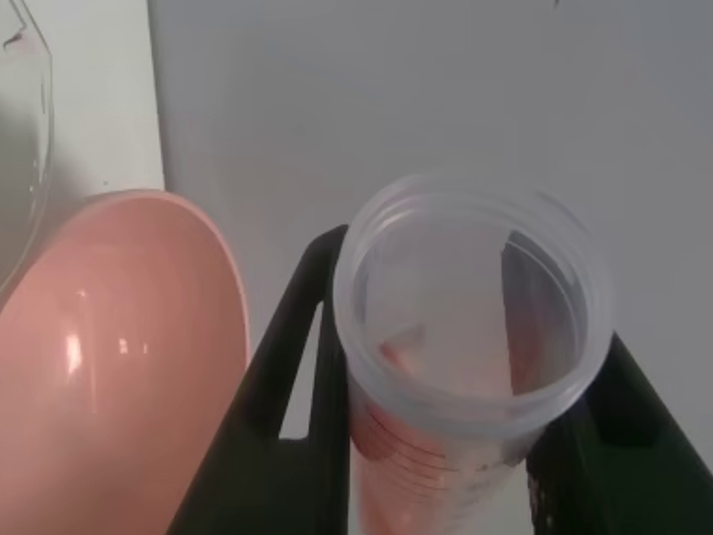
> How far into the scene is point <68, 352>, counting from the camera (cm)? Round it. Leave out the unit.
25
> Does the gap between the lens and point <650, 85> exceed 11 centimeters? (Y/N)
Y.
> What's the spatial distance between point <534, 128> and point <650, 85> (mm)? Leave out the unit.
50
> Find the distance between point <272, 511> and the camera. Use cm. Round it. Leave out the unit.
7
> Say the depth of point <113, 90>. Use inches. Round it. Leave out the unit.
11
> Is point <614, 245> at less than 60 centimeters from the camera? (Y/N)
Y.
